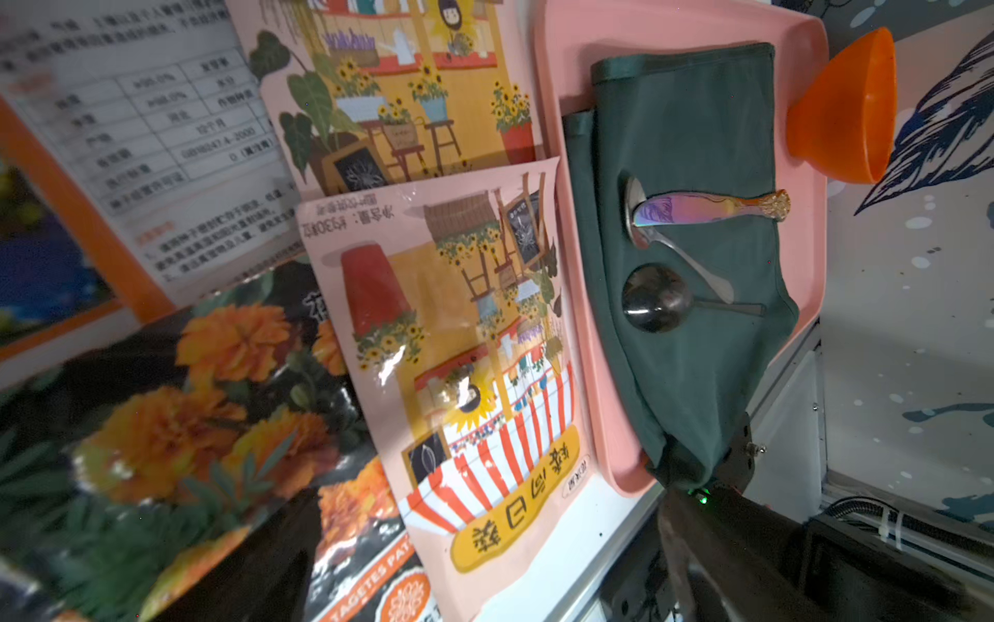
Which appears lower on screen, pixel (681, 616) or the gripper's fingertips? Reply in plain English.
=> In the picture, pixel (681, 616) appears lower than the gripper's fingertips.
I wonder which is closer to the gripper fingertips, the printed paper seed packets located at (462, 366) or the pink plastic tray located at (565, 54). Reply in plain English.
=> Comparing the printed paper seed packets located at (462, 366) with the pink plastic tray located at (565, 54), the fingertips are nearer to the printed paper seed packets.
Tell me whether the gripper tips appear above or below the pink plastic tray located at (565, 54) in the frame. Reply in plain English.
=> The gripper tips appear below the pink plastic tray located at (565, 54) in the frame.
